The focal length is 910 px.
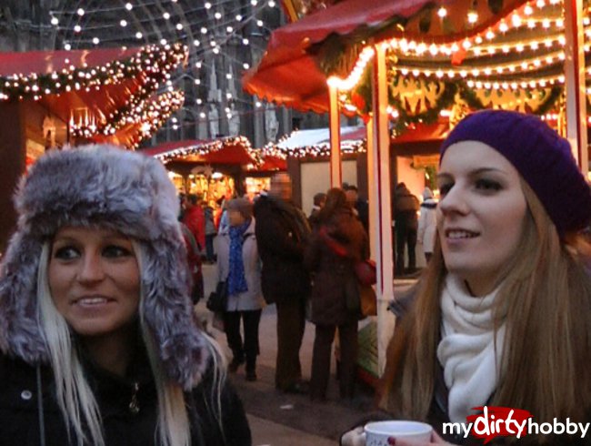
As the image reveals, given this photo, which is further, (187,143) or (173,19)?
(173,19)

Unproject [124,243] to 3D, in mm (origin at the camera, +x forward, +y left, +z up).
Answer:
(2326, 437, -52)

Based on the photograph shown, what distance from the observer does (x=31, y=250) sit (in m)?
2.31

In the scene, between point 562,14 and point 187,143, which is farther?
point 187,143

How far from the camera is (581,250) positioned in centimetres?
225

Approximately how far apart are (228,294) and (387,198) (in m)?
2.15

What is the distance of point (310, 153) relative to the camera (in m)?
24.0

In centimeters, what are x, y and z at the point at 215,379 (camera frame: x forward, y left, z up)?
(242, 21, -41)

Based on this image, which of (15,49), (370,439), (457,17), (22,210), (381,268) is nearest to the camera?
(370,439)

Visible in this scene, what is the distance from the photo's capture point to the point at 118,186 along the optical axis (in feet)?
7.62

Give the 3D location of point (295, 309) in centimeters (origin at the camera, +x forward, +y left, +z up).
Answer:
(848, 0, -81)

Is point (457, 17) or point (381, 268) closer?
point (457, 17)

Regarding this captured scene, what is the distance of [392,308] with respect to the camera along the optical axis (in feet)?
8.44

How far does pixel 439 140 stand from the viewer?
1759 cm

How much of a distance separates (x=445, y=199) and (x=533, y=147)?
0.78ft

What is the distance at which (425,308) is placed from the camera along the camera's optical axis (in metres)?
2.30

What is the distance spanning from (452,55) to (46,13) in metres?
26.5

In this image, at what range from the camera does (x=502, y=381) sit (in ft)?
6.81

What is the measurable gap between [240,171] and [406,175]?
47.2ft

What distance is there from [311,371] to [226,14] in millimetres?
31381

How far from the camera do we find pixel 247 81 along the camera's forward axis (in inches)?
372

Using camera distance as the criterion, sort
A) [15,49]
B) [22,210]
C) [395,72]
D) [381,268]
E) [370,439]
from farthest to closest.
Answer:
[15,49], [395,72], [381,268], [22,210], [370,439]

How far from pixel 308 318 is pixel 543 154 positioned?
6224 mm
